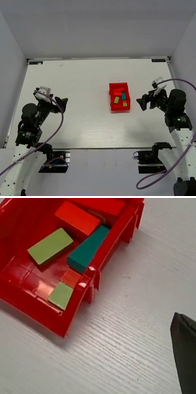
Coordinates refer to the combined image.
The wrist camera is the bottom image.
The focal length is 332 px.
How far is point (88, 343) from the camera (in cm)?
35.8
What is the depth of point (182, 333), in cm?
13.5
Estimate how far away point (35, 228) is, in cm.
39.6
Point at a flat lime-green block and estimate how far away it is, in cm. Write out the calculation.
Position in the image: (50, 247)
Opposite edges: (33, 258), (67, 234)
Apparent span = sqrt((67 - 33)^2 + (258 - 234)^2) = 42 px
Actual span: about 4.9 cm
Depth = focal length * actual span / apparent span = 332 * 4.9 / 42 = 38.7 cm
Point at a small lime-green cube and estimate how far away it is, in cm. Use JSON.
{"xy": [61, 294], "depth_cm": 34.8}
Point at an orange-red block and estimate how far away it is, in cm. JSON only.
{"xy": [76, 219], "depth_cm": 38.2}
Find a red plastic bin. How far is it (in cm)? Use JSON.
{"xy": [13, 204], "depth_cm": 33.6}
